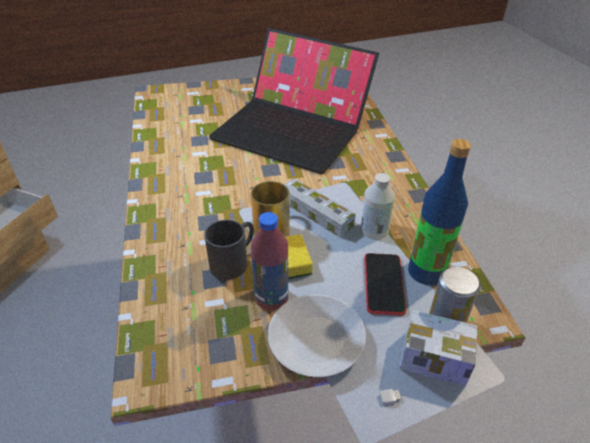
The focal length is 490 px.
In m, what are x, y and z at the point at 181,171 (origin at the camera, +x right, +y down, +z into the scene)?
(-0.278, -0.122, 1.223)

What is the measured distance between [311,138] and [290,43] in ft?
0.991

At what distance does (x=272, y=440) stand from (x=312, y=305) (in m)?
0.918

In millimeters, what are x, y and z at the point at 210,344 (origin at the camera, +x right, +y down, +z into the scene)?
(-145, 212, 855)

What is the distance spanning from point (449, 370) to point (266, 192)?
0.496 meters

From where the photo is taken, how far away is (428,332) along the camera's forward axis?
794mm

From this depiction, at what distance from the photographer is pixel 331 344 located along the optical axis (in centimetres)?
84.9

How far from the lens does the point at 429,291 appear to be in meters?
0.943

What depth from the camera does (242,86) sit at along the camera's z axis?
1559 millimetres

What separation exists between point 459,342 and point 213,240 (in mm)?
491

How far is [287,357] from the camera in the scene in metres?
0.821

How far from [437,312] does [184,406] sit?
440 millimetres

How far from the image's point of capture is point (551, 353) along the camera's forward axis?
73.11 inches

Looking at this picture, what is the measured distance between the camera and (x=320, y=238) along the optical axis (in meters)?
1.050

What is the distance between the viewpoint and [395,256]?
1.001 meters

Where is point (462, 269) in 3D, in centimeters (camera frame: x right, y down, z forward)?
(28.2, 8.1, 82.1)

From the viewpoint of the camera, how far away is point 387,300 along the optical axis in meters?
0.916

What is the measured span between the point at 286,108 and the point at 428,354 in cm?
88.4
